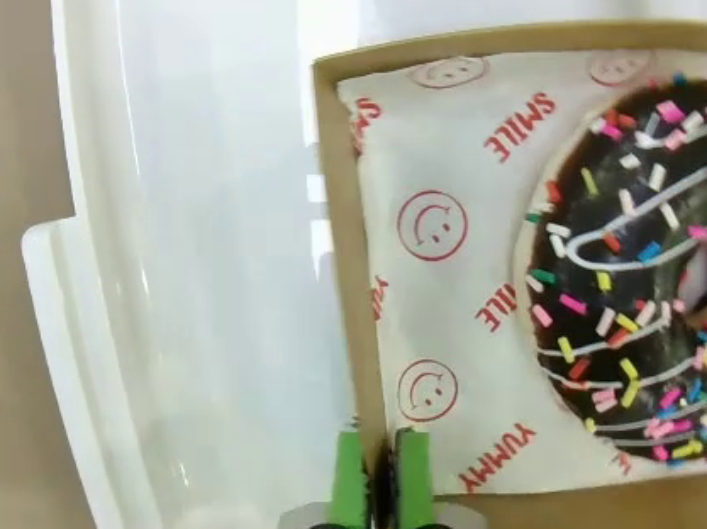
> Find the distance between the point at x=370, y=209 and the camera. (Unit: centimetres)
15 centimetres
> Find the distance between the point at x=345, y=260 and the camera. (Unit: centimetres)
14 centimetres
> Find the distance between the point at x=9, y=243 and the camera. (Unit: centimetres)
16 centimetres
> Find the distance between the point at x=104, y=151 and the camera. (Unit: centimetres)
14 centimetres
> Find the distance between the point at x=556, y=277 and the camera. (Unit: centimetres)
12 centimetres
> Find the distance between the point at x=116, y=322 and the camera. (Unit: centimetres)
14 centimetres
